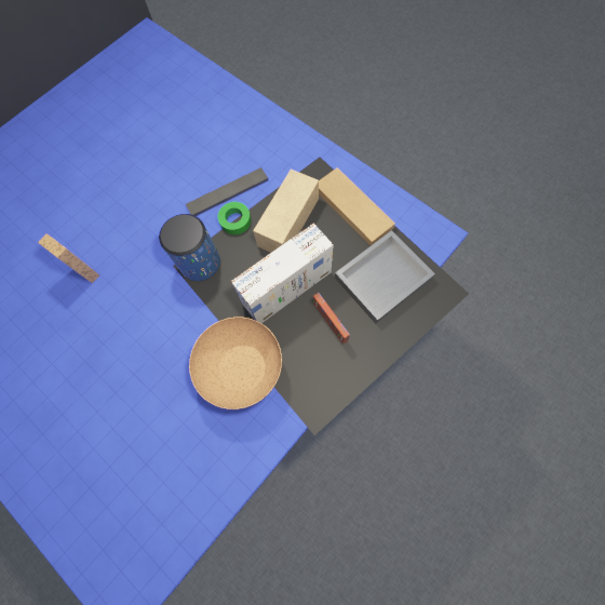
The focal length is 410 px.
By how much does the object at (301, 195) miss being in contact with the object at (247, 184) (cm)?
Approx. 5.0 cm.
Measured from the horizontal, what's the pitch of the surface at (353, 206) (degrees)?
Approx. 0 deg.
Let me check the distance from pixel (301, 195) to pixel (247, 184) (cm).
Approx. 13.2 cm.
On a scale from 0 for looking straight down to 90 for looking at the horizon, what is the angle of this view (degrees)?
Approx. 19 deg.
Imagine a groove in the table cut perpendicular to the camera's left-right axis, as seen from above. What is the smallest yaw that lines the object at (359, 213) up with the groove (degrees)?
Approx. 34 deg.
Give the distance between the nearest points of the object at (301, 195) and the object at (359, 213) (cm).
Approx. 0.7 cm.
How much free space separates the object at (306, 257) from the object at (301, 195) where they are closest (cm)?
Approx. 2.4 cm.
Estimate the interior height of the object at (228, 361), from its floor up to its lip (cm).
Approx. 5.7 cm.
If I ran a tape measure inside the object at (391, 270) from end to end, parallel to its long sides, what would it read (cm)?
Approx. 11.4 cm.
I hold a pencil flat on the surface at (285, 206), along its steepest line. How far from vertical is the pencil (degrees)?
Approx. 90 deg.
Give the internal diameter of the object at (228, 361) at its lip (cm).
Approx. 13.8 cm.
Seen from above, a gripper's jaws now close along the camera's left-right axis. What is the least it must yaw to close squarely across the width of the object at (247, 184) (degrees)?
Approx. 65 deg.
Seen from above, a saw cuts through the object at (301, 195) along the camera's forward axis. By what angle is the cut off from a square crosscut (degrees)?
Approx. 63 deg.
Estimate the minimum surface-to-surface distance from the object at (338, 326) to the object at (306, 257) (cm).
Approx. 2.8 cm.
